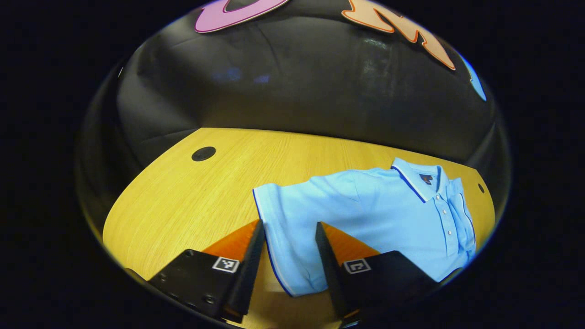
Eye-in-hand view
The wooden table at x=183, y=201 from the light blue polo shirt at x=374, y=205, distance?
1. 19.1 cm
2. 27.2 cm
2
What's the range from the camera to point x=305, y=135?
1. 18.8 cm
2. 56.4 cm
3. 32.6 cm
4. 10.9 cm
3
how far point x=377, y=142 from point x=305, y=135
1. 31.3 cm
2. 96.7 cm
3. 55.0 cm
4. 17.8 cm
4
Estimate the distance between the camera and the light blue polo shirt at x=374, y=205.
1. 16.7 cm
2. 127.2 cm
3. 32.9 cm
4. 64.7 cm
1
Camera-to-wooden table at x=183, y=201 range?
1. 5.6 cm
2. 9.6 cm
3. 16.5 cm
3
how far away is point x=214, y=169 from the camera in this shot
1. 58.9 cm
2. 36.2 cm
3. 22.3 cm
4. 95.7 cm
3
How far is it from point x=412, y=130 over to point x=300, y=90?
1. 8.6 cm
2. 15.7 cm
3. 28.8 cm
3
